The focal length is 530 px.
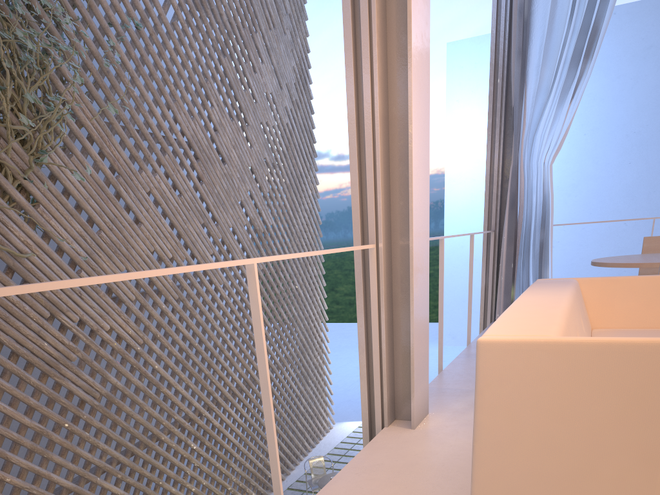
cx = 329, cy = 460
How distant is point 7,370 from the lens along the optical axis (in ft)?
6.83

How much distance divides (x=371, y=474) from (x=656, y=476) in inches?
22.9

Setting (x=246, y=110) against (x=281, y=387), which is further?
(x=281, y=387)

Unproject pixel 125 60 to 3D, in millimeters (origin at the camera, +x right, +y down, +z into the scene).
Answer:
(-964, -1886, 2498)

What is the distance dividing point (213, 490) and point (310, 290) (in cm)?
233

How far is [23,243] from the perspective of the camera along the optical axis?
2.06 metres

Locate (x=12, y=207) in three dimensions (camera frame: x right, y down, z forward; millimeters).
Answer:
(-1238, -989, 2068)

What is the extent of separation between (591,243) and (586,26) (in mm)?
6353

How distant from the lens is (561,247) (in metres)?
8.14

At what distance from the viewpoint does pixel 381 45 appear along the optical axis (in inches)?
46.8

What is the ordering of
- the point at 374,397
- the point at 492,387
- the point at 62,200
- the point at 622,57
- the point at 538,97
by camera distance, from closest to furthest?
the point at 492,387
the point at 374,397
the point at 62,200
the point at 538,97
the point at 622,57

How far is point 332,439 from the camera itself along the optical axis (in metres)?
5.45

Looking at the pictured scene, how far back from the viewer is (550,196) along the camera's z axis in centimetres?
274

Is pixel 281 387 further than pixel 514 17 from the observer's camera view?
Yes

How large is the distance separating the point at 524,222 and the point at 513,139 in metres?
0.41

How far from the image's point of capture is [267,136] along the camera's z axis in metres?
3.93

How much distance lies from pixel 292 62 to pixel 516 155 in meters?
2.60

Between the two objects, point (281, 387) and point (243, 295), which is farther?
point (281, 387)

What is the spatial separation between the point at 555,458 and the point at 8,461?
6.63ft

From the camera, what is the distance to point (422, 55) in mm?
1209

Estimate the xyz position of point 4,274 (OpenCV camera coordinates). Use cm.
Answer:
(-122, -70, 198)

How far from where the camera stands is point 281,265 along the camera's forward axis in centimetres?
429

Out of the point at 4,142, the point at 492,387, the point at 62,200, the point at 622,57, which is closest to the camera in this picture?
the point at 492,387
